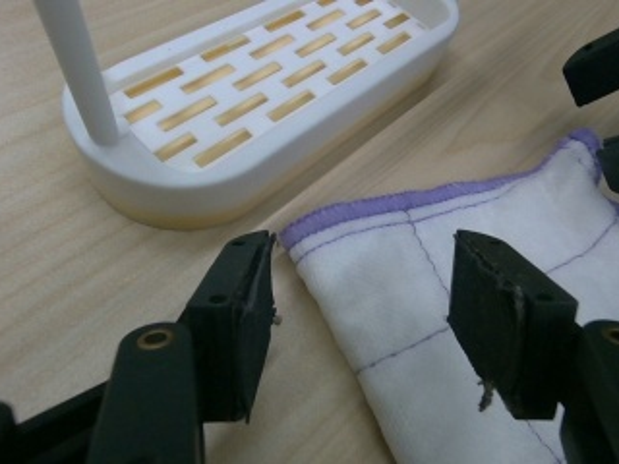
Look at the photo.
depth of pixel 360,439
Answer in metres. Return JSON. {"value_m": 0.114}
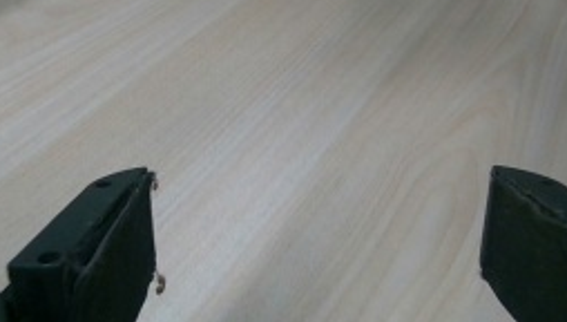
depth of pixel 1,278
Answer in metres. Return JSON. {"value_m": 0.143}
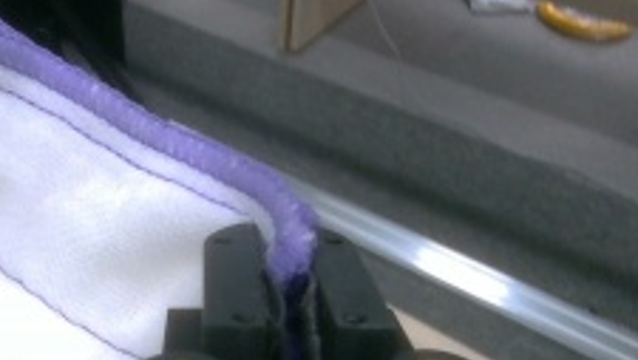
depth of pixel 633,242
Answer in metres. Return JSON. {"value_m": 1.359}
